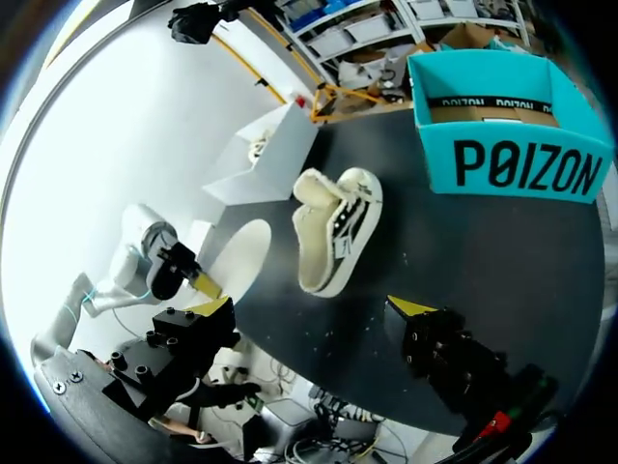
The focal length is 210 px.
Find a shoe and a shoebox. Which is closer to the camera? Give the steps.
Shoe: at (338, 217), depth ≈ 31.1 cm
Shoebox: at (237, 181), depth ≈ 54.9 cm
Comparison: 31.1 < 54.9
Closer: shoe
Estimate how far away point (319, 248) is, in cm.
35.0
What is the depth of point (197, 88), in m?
1.28
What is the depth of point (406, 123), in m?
0.43
